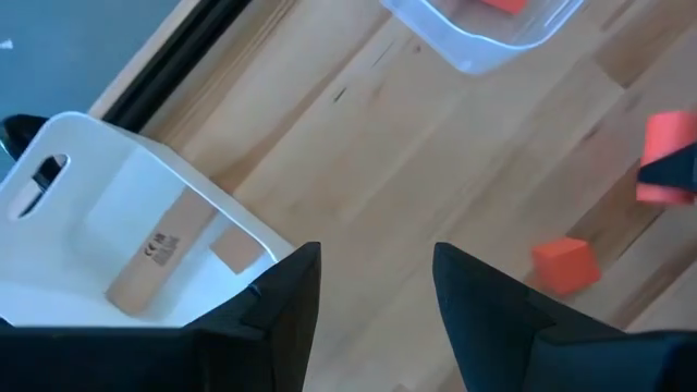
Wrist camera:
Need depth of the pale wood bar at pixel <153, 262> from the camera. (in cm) The depth is 28.4 cm.
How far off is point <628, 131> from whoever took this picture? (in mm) I'd estimate 275 mm.
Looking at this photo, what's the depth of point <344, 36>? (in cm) Maybe 28.5 cm.
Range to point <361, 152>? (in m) About 0.287 m.
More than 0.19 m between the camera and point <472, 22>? yes
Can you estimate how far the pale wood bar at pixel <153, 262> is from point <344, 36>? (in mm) My estimate is 240 mm.
